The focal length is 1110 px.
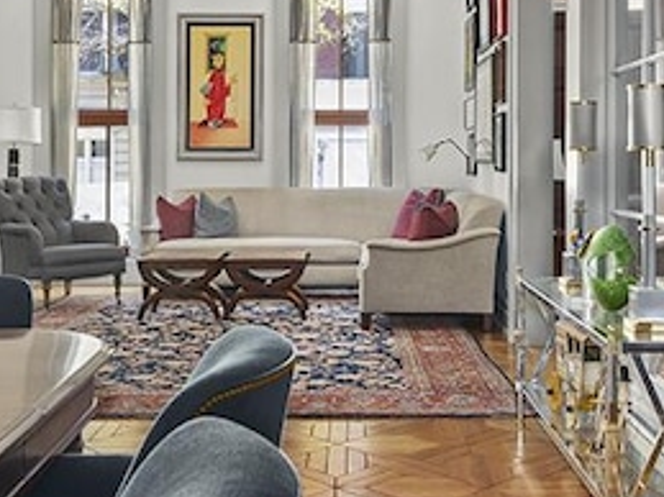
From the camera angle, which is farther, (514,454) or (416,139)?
(416,139)

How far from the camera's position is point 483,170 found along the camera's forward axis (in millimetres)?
8205

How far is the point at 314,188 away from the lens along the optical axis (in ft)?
29.9

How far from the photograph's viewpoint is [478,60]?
798 centimetres

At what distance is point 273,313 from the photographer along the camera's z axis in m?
7.53

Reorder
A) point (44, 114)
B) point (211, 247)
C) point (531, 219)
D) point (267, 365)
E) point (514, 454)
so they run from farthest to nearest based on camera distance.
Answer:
1. point (44, 114)
2. point (211, 247)
3. point (531, 219)
4. point (514, 454)
5. point (267, 365)

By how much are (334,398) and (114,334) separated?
6.91ft

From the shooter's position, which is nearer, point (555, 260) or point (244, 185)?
point (555, 260)

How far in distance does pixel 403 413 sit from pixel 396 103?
16.1ft

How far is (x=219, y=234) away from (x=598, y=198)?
455 cm

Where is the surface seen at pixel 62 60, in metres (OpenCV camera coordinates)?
(-2.26, -1.59, 9.23)

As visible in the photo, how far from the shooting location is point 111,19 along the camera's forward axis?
926 centimetres

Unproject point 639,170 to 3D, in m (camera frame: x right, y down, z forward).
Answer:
(1.13, -0.29, 4.05)

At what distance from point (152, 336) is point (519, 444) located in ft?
9.31

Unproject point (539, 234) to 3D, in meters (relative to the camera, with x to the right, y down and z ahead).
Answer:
(1.17, -0.08, 6.20)

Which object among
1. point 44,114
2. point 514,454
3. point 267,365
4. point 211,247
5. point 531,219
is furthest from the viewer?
point 44,114

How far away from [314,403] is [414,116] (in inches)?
188

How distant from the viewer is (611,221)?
14.1 ft

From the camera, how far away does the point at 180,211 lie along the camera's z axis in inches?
335

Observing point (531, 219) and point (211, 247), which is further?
point (211, 247)

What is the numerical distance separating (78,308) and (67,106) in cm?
223

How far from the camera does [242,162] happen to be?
921 centimetres

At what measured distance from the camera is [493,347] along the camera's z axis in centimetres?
625
